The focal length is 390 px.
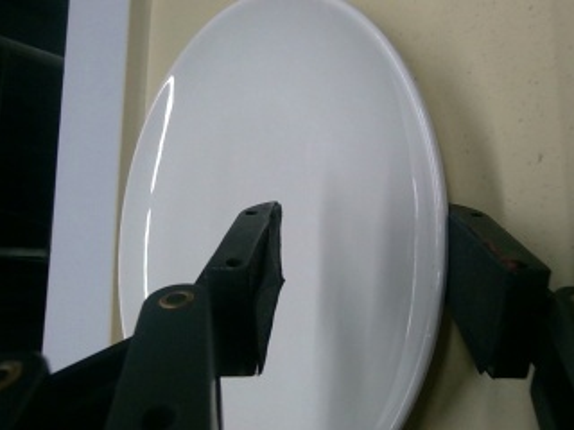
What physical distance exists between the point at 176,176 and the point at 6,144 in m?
1.73

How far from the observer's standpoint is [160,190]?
234mm

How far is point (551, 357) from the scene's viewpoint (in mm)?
62

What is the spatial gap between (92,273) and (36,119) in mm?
1622

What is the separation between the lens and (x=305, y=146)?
15.2 centimetres

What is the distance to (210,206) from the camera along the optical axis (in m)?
0.20

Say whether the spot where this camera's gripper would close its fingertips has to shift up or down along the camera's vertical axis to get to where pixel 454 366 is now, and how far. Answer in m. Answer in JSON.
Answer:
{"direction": "down", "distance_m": 0.033}

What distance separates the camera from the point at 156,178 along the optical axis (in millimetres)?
237

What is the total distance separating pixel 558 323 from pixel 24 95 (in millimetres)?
1962

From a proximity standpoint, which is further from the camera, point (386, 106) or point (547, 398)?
point (386, 106)

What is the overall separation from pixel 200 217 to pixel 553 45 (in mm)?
166

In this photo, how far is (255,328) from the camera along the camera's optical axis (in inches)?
3.04

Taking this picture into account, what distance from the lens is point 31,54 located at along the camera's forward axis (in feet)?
5.37

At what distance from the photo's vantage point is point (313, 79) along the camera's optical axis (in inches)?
5.90

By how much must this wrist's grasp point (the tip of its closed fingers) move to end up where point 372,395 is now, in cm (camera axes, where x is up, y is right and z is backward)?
(-5.1, 0.7, -1.2)

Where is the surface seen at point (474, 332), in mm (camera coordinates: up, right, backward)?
(-24, 38, -75)

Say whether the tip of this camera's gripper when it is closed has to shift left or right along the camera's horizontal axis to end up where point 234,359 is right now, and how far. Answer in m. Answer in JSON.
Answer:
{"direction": "left", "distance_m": 0.031}

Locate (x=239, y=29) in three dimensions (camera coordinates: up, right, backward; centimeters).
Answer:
(8.6, -2.2, -18.3)

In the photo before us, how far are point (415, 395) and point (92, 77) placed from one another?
0.40m

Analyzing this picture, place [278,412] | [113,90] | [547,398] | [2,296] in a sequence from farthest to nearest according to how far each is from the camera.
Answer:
[2,296], [113,90], [278,412], [547,398]

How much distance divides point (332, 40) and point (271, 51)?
41mm

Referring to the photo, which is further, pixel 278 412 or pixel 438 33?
pixel 278 412

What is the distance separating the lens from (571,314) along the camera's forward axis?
0.191 feet

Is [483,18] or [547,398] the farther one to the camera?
[483,18]

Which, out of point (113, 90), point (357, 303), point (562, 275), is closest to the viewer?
point (562, 275)

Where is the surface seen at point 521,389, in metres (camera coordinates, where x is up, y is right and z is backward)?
(-0.037, 0.050, -0.078)

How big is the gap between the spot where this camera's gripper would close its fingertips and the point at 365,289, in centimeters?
2.5
